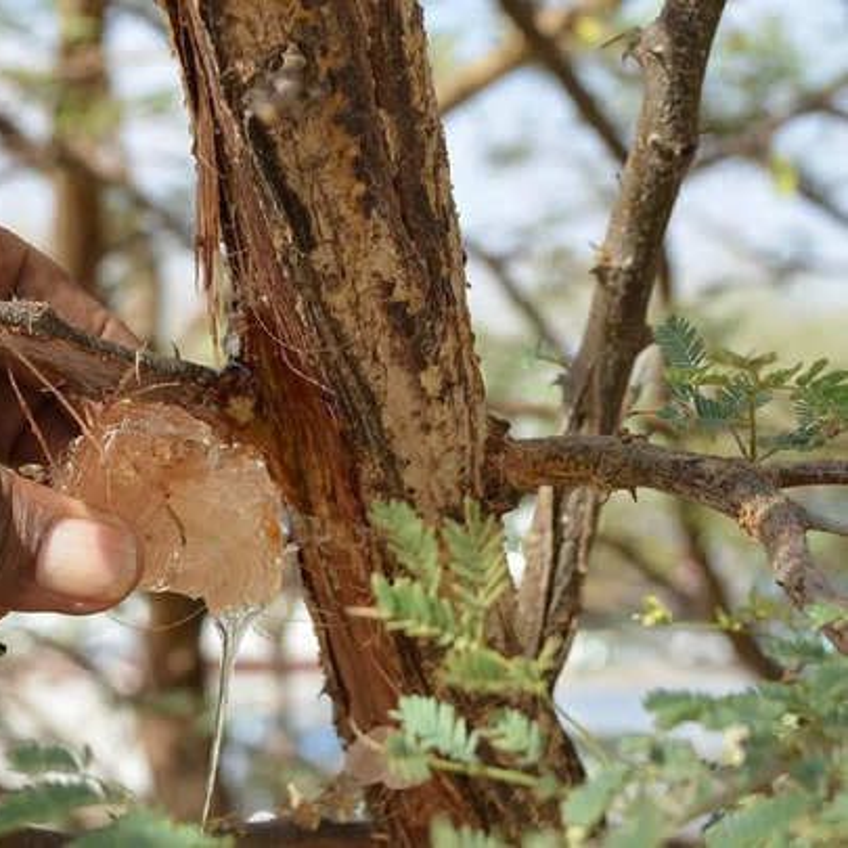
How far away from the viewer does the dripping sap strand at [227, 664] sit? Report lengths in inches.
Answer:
Approximately 14.2 in.
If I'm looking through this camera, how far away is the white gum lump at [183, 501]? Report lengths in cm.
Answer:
I'd estimate 35.2 cm.
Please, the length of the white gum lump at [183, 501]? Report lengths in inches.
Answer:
around 1.7 in
